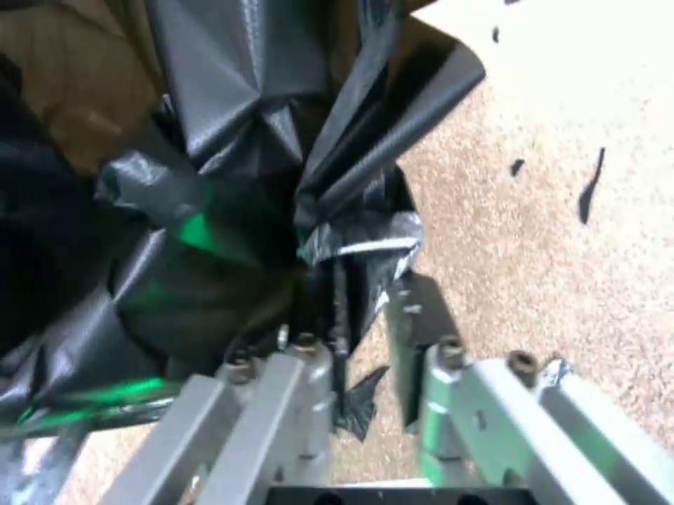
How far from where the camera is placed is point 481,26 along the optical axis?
33.5 cm

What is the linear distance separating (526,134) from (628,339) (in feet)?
0.473

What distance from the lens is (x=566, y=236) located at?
27.2 cm

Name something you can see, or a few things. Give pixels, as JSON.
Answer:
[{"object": "trash bag", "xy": [231, 231]}]

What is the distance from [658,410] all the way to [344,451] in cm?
23.1

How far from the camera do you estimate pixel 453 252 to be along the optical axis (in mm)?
299

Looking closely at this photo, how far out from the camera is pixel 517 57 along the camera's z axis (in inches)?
12.44

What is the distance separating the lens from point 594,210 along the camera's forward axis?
0.269 metres

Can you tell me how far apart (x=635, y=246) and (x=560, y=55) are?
141mm

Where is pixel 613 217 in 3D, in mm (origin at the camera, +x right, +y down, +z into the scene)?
(216, -21, 264)

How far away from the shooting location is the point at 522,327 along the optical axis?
270 millimetres

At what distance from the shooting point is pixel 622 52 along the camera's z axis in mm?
286

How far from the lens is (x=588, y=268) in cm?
26.3

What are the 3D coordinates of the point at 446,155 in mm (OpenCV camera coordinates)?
(101, -69, 320)

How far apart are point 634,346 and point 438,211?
161 mm
